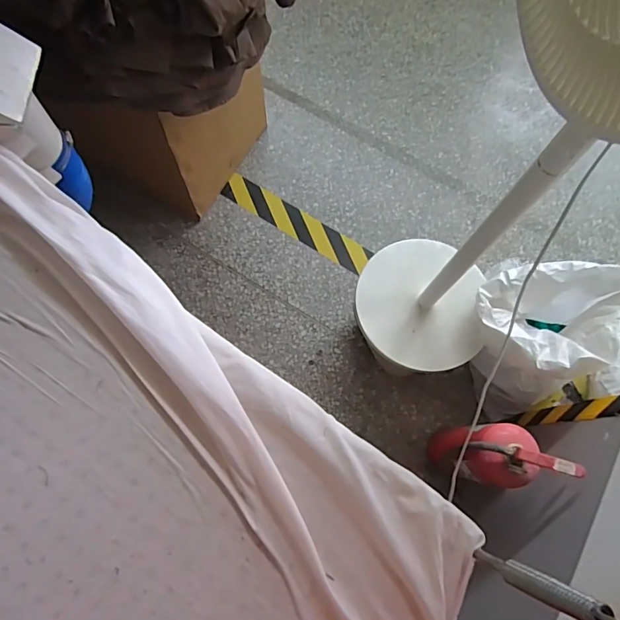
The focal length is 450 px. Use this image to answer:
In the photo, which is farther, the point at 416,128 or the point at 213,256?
the point at 416,128

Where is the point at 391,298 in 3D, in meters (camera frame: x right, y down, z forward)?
(0.201, -0.028, 1.112)

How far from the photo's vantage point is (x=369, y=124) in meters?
1.680

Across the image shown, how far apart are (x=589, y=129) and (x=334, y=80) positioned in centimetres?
158.6

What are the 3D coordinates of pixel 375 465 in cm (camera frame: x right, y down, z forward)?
(6.6, 15.8, 46.0)

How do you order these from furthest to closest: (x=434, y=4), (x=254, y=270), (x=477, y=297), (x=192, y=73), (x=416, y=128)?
(x=434, y=4), (x=416, y=128), (x=254, y=270), (x=477, y=297), (x=192, y=73)

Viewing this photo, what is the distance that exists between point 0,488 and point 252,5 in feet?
2.694

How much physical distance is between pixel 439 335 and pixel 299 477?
2.560 feet

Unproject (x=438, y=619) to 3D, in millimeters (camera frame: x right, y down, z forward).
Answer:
(116, 279, 408)

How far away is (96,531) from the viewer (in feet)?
1.429

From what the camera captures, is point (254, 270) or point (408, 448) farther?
point (254, 270)

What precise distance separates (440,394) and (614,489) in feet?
2.080

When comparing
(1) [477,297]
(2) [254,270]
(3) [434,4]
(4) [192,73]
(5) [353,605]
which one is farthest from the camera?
(3) [434,4]

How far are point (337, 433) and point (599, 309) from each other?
86.2cm

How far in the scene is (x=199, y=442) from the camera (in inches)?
18.15

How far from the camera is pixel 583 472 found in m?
0.837

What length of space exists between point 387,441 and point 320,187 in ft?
2.869

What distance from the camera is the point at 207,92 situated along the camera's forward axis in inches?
37.27

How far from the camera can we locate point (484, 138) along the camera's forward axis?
65.67 inches

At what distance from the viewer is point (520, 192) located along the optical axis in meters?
0.662

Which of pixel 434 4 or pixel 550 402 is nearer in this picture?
pixel 550 402

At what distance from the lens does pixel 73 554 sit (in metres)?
0.429

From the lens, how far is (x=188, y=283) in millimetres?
1459
